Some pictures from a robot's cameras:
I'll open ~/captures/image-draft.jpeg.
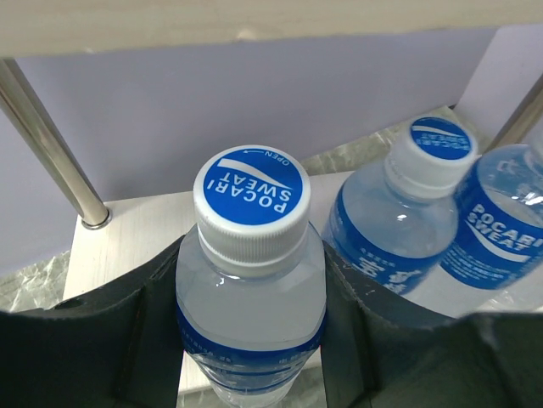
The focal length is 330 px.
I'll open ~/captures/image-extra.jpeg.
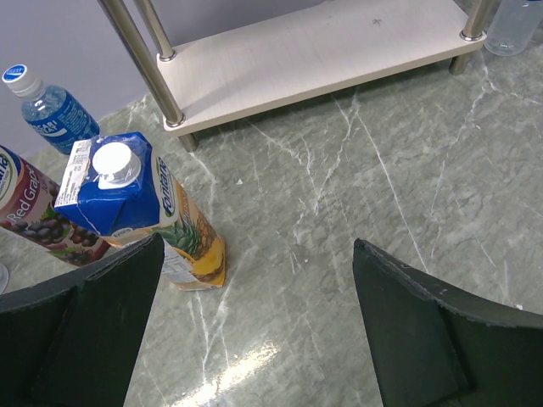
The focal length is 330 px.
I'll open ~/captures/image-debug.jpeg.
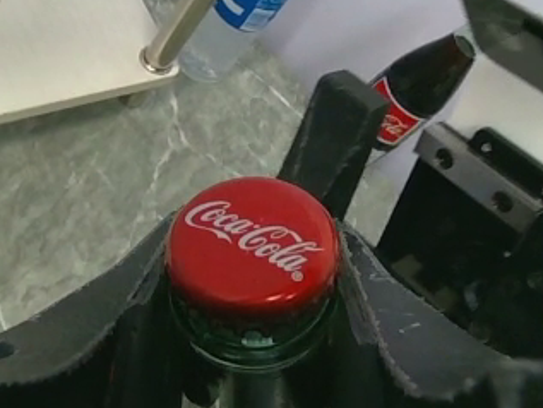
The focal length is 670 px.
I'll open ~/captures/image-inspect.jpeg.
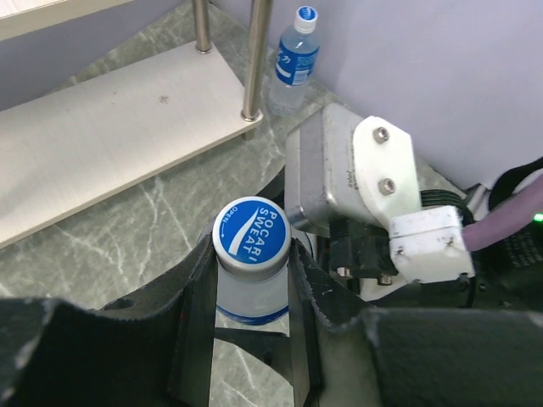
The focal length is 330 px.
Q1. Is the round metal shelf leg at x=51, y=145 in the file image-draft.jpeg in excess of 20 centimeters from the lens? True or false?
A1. true

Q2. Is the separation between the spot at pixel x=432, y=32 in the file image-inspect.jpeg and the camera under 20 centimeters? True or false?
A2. false

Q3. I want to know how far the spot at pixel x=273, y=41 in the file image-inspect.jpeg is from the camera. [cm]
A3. 70.5 centimeters

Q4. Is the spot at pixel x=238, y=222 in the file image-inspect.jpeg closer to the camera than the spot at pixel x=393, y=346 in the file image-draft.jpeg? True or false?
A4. false

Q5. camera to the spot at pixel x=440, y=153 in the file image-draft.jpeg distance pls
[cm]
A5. 12.6 centimeters

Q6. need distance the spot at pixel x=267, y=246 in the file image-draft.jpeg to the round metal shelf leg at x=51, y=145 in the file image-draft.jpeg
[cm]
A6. 25.5 centimeters

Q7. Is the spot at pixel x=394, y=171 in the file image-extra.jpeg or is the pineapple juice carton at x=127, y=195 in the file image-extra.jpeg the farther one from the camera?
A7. the spot at pixel x=394, y=171 in the file image-extra.jpeg

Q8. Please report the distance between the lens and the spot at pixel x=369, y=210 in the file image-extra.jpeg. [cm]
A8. 45.1 centimeters

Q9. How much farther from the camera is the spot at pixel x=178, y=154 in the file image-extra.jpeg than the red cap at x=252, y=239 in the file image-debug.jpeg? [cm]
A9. 44.2 centimeters

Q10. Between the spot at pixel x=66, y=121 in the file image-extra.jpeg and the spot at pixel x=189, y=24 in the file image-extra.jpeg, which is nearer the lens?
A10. the spot at pixel x=66, y=121 in the file image-extra.jpeg

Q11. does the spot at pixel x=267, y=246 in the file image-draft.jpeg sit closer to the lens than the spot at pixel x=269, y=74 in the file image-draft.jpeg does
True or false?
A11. true

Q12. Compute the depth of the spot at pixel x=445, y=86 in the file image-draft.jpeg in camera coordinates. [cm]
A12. 55.0 centimeters

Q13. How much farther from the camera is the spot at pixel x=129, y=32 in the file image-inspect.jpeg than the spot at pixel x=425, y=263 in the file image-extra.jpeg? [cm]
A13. 24.3 centimeters

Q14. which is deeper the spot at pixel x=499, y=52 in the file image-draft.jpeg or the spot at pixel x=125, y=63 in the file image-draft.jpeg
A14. the spot at pixel x=499, y=52 in the file image-draft.jpeg

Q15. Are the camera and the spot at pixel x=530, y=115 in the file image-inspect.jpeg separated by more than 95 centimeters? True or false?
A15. false

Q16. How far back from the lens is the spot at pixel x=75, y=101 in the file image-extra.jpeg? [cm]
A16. 42.4 centimeters

